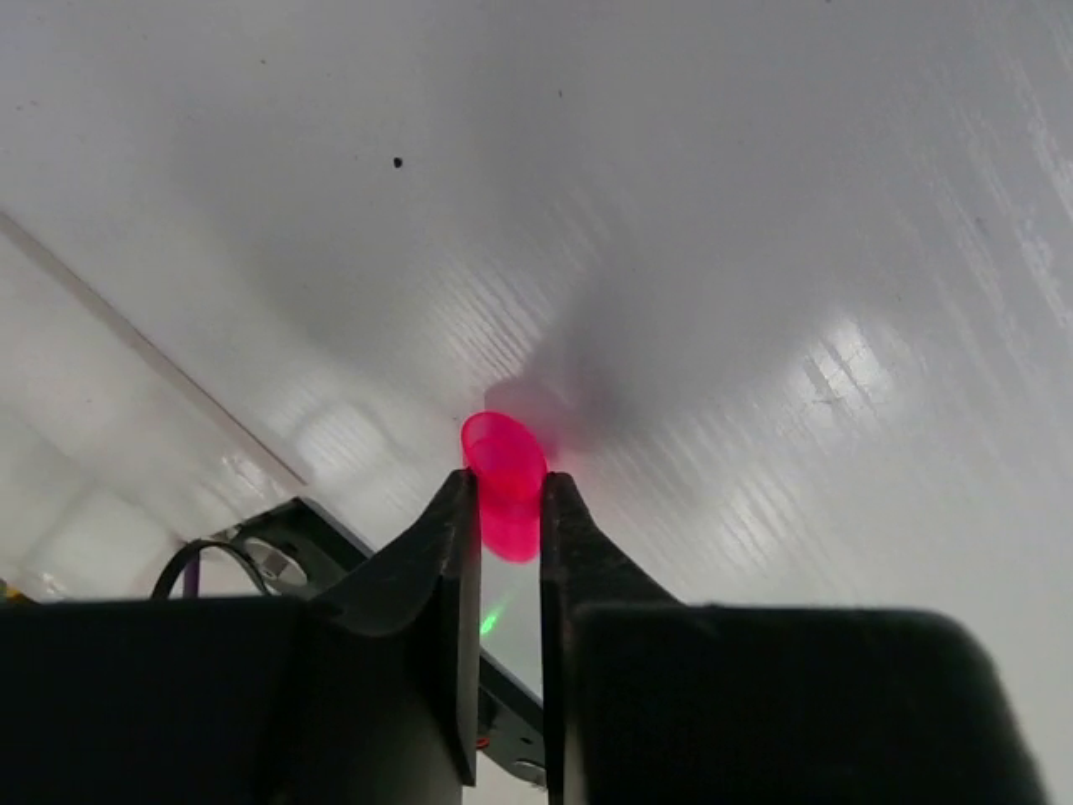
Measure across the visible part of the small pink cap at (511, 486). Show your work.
Real span ≈ 3.8 cm
Endpoints: (493, 411), (530, 561)
Span in the image = sqrt((530 - 493)^2 + (561 - 411)^2) = 154 px
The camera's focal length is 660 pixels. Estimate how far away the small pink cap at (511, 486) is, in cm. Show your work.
Depth = focal length * real span / span in the image = 660 * 3.8 / 154 = 16.3 cm
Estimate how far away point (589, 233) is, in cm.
11.0
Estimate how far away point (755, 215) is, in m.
0.096
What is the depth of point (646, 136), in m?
0.095
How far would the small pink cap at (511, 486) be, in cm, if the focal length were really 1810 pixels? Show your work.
Depth = focal length * real span / span in the image = 1810 * 3.8 / 154 = 44.7 cm
